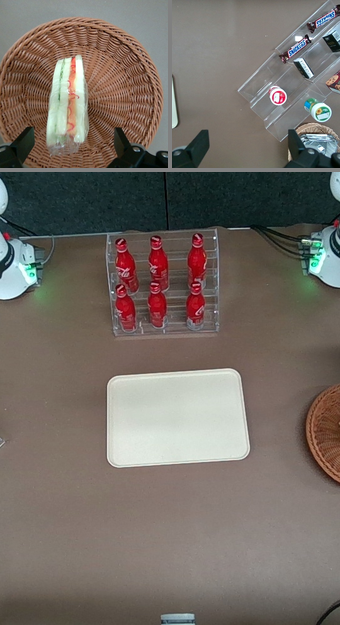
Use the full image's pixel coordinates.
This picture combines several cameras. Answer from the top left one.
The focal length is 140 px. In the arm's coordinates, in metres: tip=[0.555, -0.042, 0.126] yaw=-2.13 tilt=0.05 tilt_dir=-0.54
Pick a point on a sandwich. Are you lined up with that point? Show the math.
Sandwich: pixel (68, 105)
Where the gripper would land: (75, 128)
Offset right in the image: about -0.009 m
Offset up in the image: about 0.026 m
Image right, in the arm's axes = (cos(yaw), sin(yaw)) = (cos(-2.13), sin(-2.13)) = (-0.531, -0.848)
Image up, in the arm's axes = (-sin(yaw), cos(yaw)) = (0.848, -0.531)
Move = offset right * image right + offset up * image up = -0.009 * (-0.531, -0.848) + 0.026 * (0.848, -0.531) = (0.027, -0.006) m
Target = tip + move = (0.555, -0.042) + (0.027, -0.006) = (0.582, -0.048) m
Length of the move = sqrt(0.027^2 + (-0.006)^2) = 0.028 m
Lined up (within 0.02 m)? 0.028 >= 0.02, so no
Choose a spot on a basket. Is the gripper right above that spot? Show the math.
Basket: pixel (126, 90)
Where the gripper would land: (75, 128)
Offset right in the image: about 0.095 m
Offset up in the image: about 0.029 m
Image right, in the arm's axes = (cos(yaw), sin(yaw)) = (cos(-2.13), sin(-2.13)) = (-0.531, -0.848)
Image up, in the arm's axes = (-sin(yaw), cos(yaw)) = (0.848, -0.531)
Move = offset right * image right + offset up * image up = 0.095 * (-0.531, -0.848) + 0.029 * (0.848, -0.531) = (-0.026, -0.096) m
Target = tip + move = (0.555, -0.042) + (-0.026, -0.096) = (0.529, -0.138) m
Length of the move = sqrt((-0.026)^2 + (-0.096)^2) = 0.099 m
Lined up (within 0.02 m)? 0.099 >= 0.02, so no
